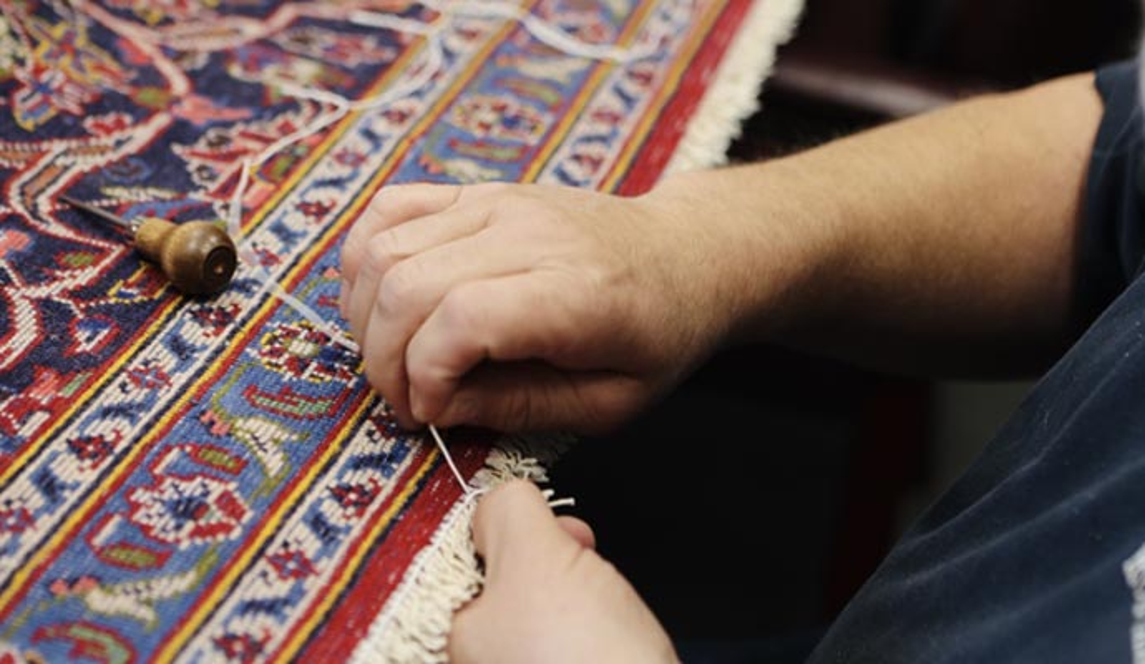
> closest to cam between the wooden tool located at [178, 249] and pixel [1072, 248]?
It looks like the wooden tool located at [178, 249] is nearer.
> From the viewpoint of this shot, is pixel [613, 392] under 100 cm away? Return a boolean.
true
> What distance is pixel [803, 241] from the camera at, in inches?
Close to 34.9 in.
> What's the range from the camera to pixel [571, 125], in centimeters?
Roughly 100.6 cm.
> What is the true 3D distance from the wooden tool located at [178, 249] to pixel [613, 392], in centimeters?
The distance is about 20.4 cm.
